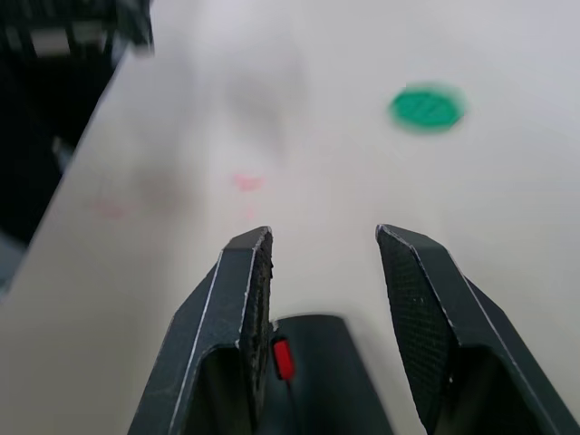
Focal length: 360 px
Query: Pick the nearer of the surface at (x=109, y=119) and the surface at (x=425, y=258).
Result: the surface at (x=425, y=258)
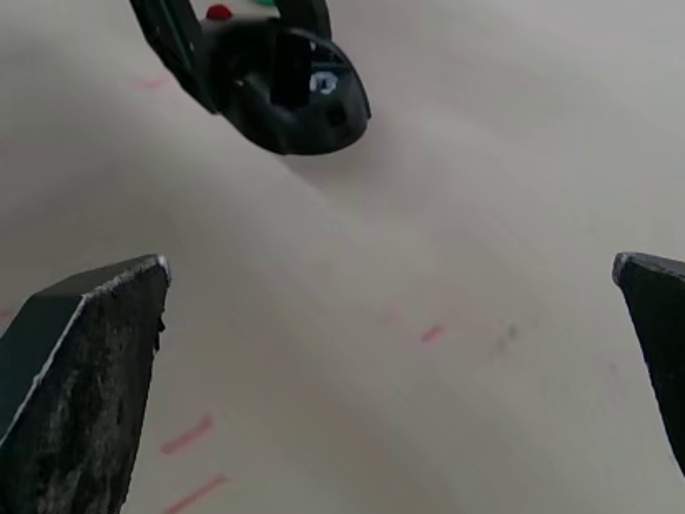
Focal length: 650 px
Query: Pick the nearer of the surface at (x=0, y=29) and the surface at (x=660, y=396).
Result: the surface at (x=660, y=396)
